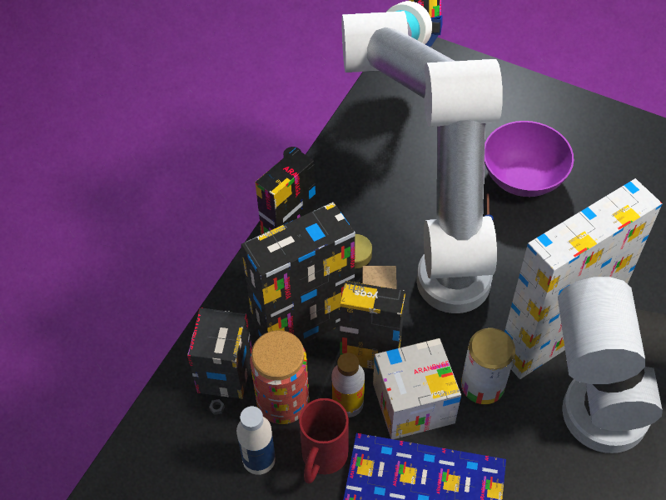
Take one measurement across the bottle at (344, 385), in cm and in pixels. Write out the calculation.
Real size ≈ 4.5 cm
Opposite edges: (332, 385), (364, 385)
Apparent size = 364 - 332 = 32 px
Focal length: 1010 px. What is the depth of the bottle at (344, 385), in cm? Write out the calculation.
Depth = focal length × real size / apparent size = 1010 × 4.5 / 32 = 142.0 cm
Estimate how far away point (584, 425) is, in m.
1.456
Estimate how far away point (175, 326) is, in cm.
234.7
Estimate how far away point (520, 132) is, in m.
1.763
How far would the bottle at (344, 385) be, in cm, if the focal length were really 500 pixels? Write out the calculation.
Depth = focal length × real size / apparent size = 500 × 4.5 / 32 = 70.3 cm
